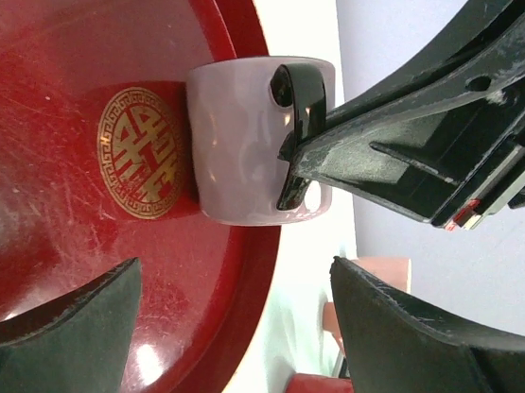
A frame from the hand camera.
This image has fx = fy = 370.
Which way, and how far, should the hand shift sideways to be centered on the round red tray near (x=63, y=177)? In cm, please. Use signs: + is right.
-7.1
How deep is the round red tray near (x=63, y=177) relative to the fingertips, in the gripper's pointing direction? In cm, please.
3.0
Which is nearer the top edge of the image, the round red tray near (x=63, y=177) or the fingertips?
the round red tray near (x=63, y=177)
